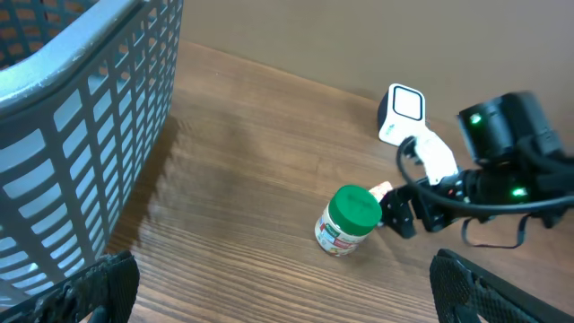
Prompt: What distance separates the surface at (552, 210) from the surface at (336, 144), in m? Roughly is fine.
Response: Best guess: 0.36 m.

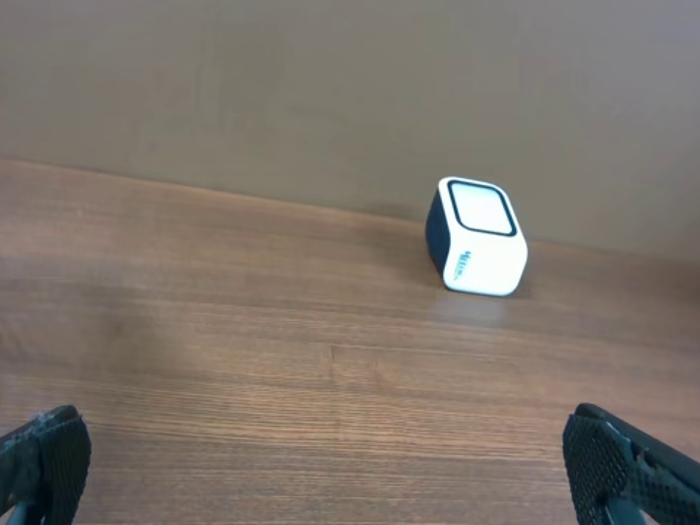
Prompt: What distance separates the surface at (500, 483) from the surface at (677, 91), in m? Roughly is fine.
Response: Best guess: 0.56 m.

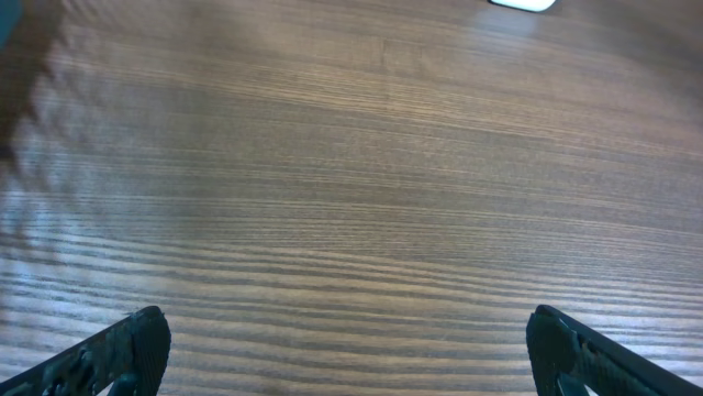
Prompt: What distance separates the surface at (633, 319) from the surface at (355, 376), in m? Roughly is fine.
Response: Best guess: 0.19 m.

